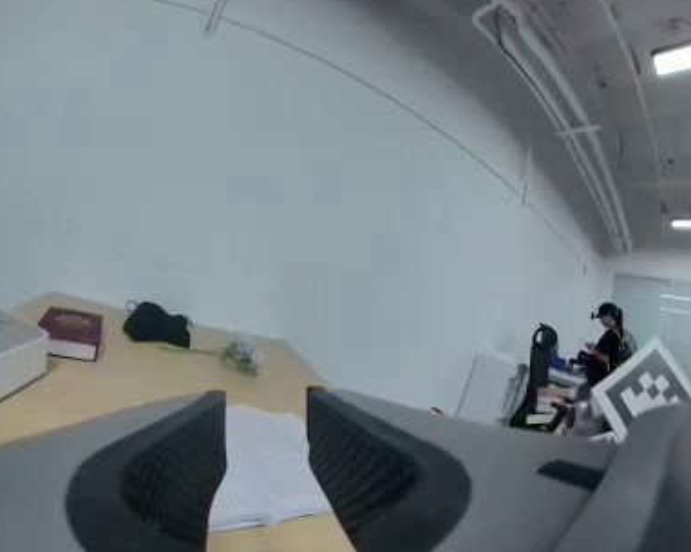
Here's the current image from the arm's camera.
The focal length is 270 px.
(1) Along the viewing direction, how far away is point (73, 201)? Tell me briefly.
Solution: Estimated at 64.5cm.
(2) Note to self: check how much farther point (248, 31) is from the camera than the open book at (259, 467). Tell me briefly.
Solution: Depth difference is 57.9cm.
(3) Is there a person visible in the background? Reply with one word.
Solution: Yes
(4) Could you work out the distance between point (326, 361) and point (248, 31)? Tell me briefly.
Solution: roughly 163.4cm
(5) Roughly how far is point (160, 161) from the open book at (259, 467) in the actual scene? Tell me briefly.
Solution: Somewhere around 103.6cm.
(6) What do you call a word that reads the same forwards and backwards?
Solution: A palindrome
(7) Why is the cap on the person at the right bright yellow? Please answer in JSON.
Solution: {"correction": "The person's cap is black, not bright yellow."}
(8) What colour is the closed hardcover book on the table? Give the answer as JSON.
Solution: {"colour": "dark red"}
